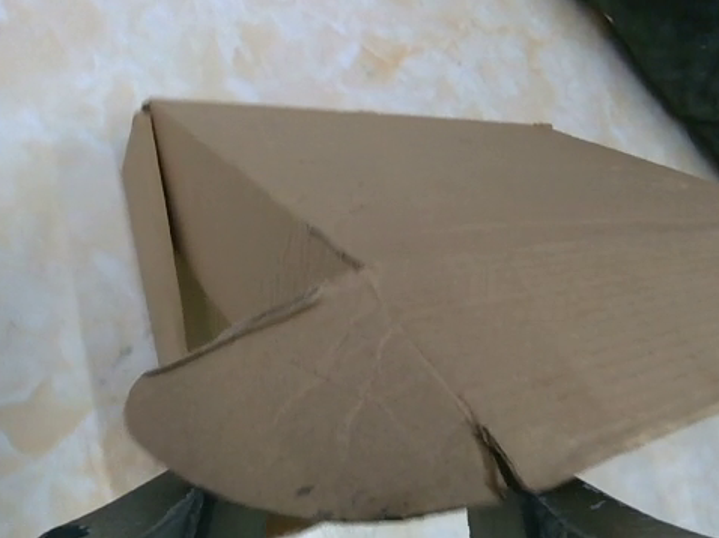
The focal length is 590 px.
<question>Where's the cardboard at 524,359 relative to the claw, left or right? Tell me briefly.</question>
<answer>Should be right.</answer>
